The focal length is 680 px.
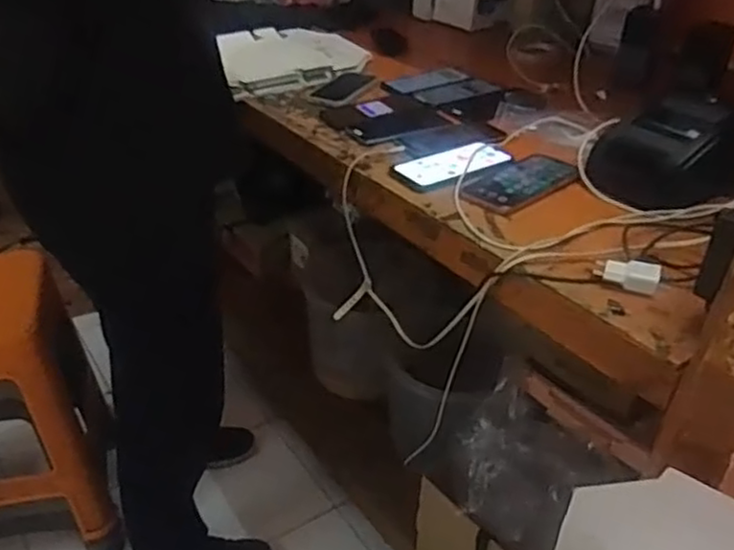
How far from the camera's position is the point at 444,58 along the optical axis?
64.72 inches

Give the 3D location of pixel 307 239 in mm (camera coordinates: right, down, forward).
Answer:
(-173, -97, 1901)

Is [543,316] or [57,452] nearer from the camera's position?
[543,316]

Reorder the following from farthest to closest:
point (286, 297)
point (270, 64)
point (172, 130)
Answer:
1. point (286, 297)
2. point (270, 64)
3. point (172, 130)

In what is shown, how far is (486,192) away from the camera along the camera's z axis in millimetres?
936

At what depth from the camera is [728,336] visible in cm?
52.6

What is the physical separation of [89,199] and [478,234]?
498mm

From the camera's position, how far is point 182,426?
1173mm

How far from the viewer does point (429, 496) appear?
1107 mm

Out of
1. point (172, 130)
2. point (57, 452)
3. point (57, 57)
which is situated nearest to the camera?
point (57, 57)

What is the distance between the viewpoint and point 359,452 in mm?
1353

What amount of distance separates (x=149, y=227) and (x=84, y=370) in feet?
1.797

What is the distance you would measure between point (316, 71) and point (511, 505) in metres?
0.855

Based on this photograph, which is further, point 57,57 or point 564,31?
point 564,31

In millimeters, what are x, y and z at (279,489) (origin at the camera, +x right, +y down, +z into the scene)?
(-197, 473, 1471)

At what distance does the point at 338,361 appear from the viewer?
56.60 inches

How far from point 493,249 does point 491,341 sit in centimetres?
43.4

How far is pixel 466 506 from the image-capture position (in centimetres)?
103.6

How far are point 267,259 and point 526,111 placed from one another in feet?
2.915

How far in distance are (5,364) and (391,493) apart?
0.728 meters

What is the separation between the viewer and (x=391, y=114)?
117.1cm

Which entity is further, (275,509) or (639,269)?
(275,509)

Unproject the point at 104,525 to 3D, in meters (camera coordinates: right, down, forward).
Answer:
(-0.513, 0.490, 1.260)
